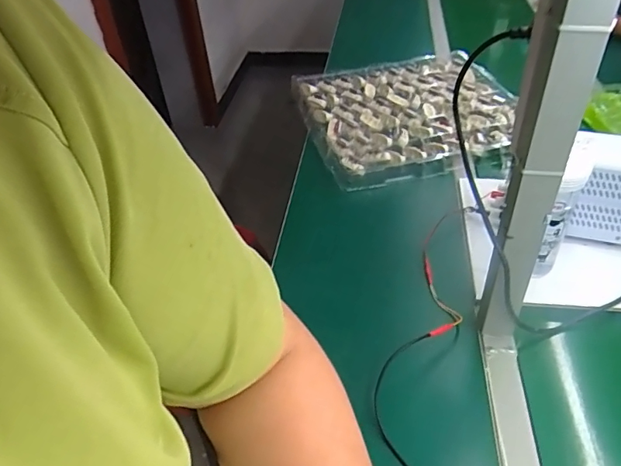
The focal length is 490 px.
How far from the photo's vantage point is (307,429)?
0.283 m

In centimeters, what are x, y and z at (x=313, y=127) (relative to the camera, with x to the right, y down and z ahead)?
(0.8, -21.5, 101.2)

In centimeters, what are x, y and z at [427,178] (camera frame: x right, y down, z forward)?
(21.4, -9.9, 88.8)

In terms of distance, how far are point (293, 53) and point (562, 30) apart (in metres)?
2.356

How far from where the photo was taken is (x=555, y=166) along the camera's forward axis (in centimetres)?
45.8

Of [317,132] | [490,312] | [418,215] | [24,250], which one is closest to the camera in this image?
[24,250]

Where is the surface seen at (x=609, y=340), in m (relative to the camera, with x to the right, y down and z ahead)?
(0.493, 0.177, 0.784)

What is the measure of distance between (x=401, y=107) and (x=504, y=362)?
2.003 feet

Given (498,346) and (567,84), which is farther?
(498,346)

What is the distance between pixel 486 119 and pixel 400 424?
61.8 cm

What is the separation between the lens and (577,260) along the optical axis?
2.372ft

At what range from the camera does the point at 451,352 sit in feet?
2.100

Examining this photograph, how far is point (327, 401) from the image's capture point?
0.305m

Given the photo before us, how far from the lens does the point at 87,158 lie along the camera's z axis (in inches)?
6.50

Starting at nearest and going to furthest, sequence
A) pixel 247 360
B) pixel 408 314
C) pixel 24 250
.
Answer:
pixel 24 250, pixel 247 360, pixel 408 314

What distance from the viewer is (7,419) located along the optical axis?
0.462ft

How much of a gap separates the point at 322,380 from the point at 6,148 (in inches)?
8.87

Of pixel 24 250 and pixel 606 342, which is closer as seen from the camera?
pixel 24 250

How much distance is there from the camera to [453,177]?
2.894 ft

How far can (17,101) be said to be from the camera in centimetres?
14.5

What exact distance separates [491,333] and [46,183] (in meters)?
0.577

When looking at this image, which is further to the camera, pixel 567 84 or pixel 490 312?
pixel 490 312

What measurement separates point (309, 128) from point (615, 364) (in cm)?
70.8
